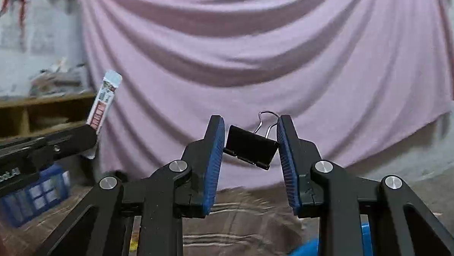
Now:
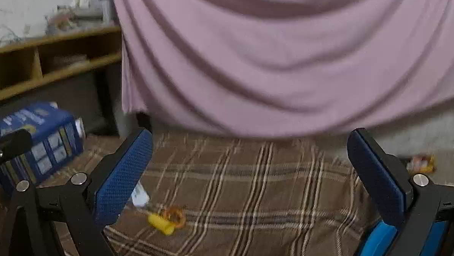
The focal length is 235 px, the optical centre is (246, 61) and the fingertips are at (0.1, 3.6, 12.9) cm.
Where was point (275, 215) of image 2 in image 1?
[205, 237]
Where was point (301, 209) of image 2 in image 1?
[222, 233]
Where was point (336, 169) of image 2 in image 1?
[254, 208]
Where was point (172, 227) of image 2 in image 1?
[135, 245]
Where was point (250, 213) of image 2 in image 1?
[188, 236]
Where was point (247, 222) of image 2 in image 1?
[186, 241]
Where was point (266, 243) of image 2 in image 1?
[197, 255]
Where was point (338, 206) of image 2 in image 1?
[252, 232]
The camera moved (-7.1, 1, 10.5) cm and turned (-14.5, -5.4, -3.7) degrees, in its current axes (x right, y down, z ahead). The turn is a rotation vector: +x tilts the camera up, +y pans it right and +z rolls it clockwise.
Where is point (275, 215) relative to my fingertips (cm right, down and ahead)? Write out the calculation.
In image 1: (205, 237)
Lens distortion: too large to triangulate
Depth ≈ 19.4 cm
Right of the camera ≈ 2.9 cm
Down from the camera ≈ 15.2 cm
From the fingertips = (right, down, depth) - fingertips = (2.9, 15.2, 19.4) - (0.1, 3.6, 12.9) = (2.8, 11.6, 6.5) cm
Between the fingers? no
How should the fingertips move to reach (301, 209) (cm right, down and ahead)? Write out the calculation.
In image 1: (222, 233)
Lens distortion: too large to triangulate
Depth ≈ 19.4 cm
Right of the camera ≈ 5.4 cm
Down from the camera ≈ 14.6 cm
From the fingertips = (right, down, depth) - fingertips = (5.4, 14.6, 19.4) - (0.1, 3.6, 12.9) = (5.3, 11.0, 6.5) cm
Between the fingers? no
